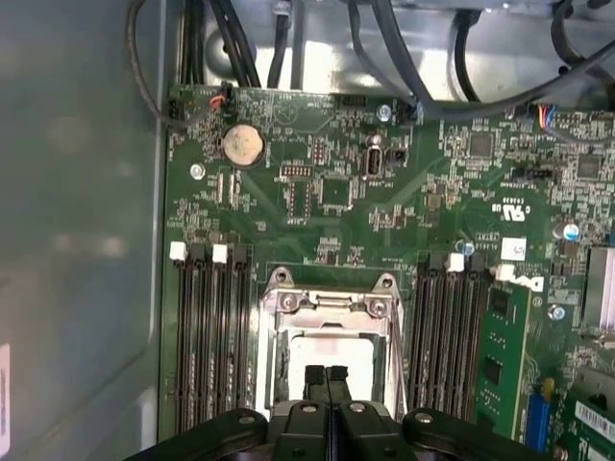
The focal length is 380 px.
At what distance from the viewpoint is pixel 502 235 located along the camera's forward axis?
200mm

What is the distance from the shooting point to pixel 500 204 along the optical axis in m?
0.199

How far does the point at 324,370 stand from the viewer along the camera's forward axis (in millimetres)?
151

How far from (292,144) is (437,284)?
0.105 m

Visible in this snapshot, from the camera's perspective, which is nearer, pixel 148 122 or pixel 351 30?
pixel 148 122

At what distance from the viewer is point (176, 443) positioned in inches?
3.63

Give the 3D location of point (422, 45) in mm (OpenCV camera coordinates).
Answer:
(64, -104, 207)

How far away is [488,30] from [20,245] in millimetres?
236

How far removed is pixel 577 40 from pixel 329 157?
0.154 meters

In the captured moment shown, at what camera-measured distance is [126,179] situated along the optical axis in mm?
161

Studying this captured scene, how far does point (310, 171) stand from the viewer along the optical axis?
19.8 cm

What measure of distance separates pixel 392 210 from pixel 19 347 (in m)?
0.163

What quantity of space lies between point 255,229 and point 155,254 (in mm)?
52

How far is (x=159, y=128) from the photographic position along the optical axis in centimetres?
18.9

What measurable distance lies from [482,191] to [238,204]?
128 mm

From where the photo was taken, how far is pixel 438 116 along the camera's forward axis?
0.592 ft

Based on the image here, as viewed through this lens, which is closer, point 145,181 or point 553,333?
point 145,181

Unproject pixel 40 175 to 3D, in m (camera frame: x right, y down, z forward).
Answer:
(-0.075, -0.017, 0.107)

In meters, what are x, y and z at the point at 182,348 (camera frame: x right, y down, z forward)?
(-0.065, 0.060, 0.202)

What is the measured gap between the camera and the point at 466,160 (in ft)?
0.649

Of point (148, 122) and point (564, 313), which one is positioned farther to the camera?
point (564, 313)
